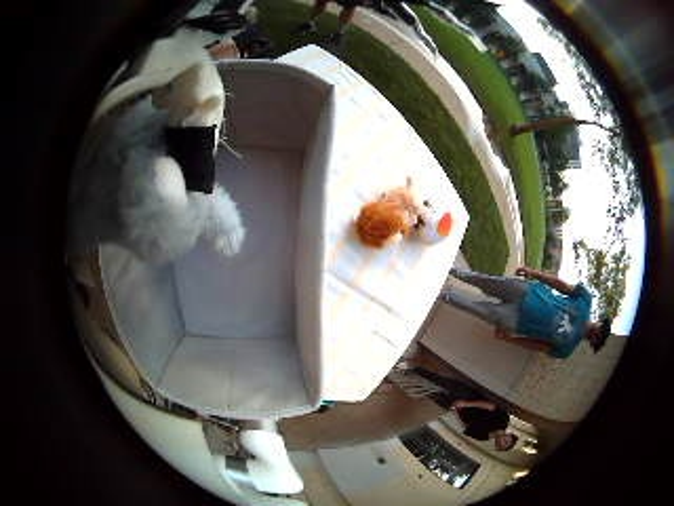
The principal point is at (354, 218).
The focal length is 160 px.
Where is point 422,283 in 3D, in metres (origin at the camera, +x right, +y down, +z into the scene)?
(0.192, 0.133, 0.391)

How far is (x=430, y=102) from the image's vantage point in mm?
1392

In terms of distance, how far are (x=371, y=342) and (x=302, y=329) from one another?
0.235 m

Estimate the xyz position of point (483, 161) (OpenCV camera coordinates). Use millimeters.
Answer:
(2144, -1169, 1911)

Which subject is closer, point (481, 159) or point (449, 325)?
point (449, 325)

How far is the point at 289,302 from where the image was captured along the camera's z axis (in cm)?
24.1

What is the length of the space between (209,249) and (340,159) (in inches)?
10.59

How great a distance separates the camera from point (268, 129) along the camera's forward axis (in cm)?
16.7

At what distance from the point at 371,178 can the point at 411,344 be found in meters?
1.976

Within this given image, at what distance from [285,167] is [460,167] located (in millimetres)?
2090

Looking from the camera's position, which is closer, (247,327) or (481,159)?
(247,327)

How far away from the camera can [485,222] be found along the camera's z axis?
195.0 centimetres

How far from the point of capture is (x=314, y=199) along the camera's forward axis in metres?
0.132

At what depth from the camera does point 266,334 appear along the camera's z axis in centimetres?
22.5

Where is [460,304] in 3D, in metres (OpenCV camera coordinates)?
(0.993, 0.640, 1.172)

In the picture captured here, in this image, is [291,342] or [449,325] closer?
[291,342]

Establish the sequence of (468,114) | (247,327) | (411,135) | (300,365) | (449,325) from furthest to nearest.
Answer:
(468,114)
(449,325)
(411,135)
(247,327)
(300,365)

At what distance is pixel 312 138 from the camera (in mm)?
166

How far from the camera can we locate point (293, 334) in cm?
24.2

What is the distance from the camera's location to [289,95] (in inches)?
4.61

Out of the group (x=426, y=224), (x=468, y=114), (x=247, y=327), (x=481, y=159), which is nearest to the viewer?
(x=247, y=327)

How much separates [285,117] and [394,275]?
351mm

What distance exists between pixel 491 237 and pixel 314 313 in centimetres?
313.9
